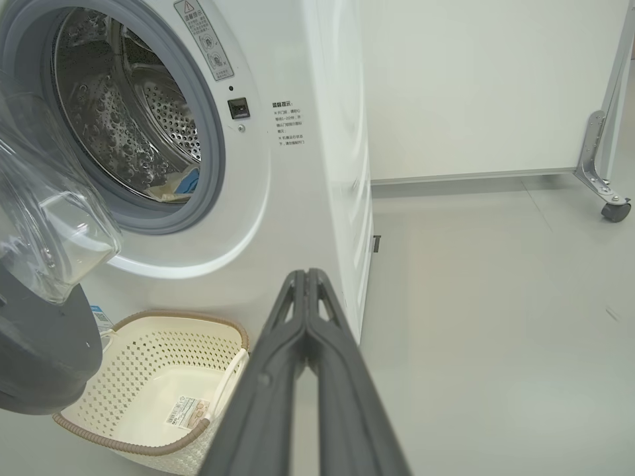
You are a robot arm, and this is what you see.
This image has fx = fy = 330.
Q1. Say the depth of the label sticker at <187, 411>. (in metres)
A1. 0.573

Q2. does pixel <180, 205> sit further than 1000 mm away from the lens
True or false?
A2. false

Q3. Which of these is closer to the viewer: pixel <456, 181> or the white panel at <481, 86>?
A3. white panel at <481, 86>

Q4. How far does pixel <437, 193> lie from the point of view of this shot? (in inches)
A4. 42.6

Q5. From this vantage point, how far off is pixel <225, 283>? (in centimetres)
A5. 52.0

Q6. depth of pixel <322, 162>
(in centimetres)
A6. 36.4

